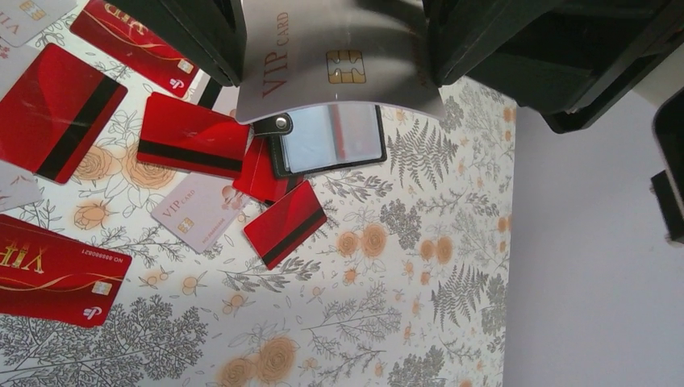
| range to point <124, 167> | 267 millimeters. |
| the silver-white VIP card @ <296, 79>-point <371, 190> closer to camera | The silver-white VIP card @ <296, 79>. |
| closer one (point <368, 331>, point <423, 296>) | Point <368, 331>. |
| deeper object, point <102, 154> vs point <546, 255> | Point <546, 255>. |
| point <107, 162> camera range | 259 millimeters. |
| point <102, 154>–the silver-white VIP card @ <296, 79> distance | 242 millimeters. |
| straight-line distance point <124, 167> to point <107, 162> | 12 millimeters. |
